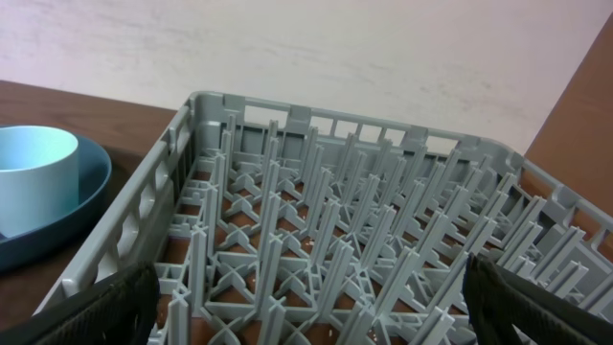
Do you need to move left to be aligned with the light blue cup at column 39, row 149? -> Yes
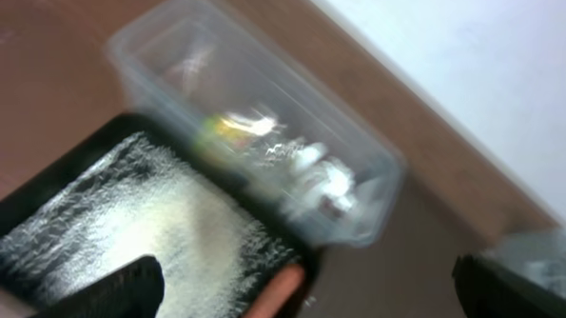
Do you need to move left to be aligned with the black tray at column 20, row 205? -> Yes
